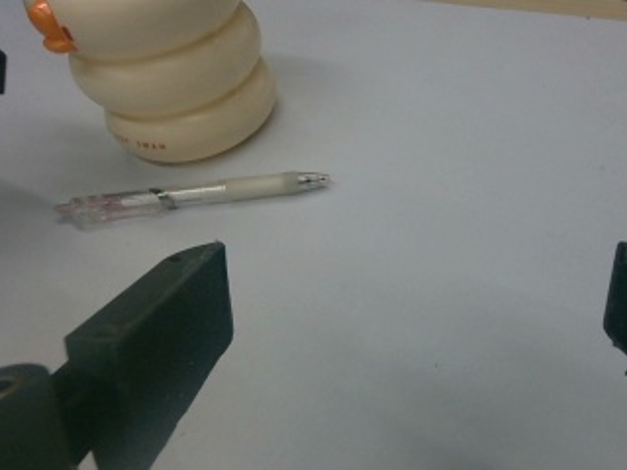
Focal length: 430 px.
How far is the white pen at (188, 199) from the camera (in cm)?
23.0
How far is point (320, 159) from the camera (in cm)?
24.0
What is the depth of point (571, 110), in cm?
24.6
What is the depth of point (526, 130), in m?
0.24
